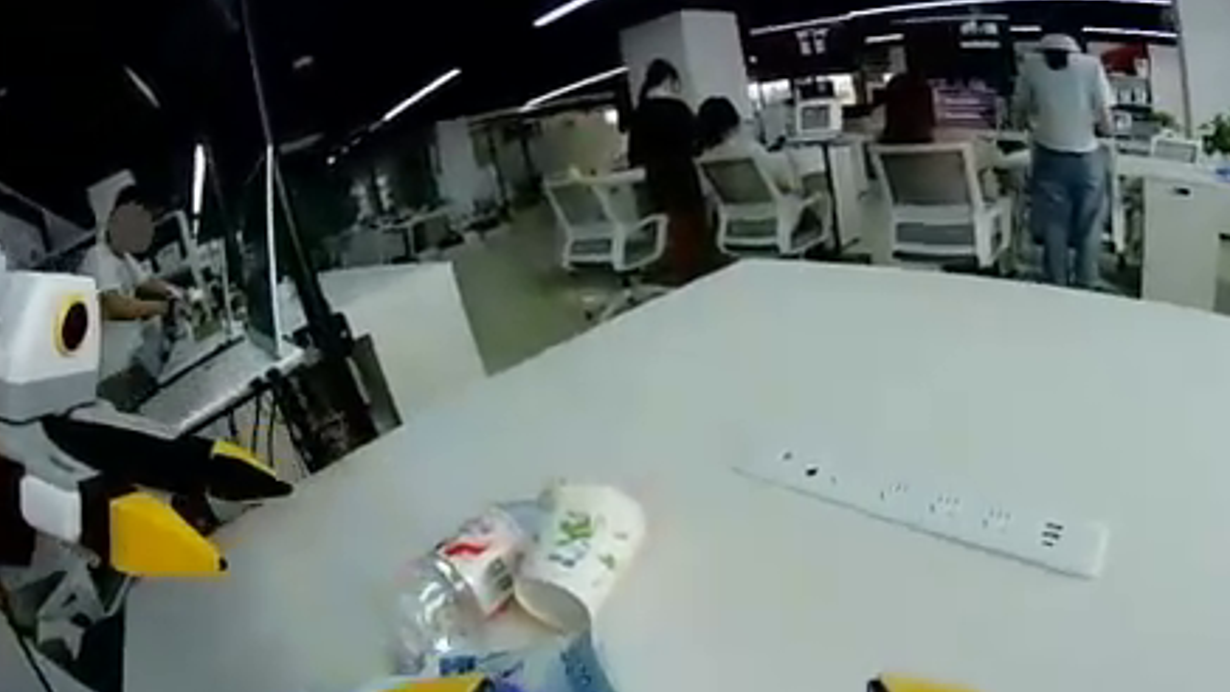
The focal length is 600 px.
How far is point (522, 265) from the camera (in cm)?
482.4
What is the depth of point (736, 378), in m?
0.651
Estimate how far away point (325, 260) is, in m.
4.412
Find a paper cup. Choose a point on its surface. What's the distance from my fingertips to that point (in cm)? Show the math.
Where the fingertips would meet: at (713, 659), depth ≈ 12.8 cm
Paper cup: at (589, 535), depth ≈ 35.9 cm
Forward = object depth - fingertip depth = 35.9 - 12.8 = 23.1 cm
Right of the fingertips ≈ -5.7 cm
Down from the fingertips ≈ 1.8 cm
Distance = √(forward² + right² + down²) = √(23.1² + (-5.7)² + 1.8²) = 23.9 cm
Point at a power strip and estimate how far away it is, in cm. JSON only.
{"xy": [1051, 541], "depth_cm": 32.7}
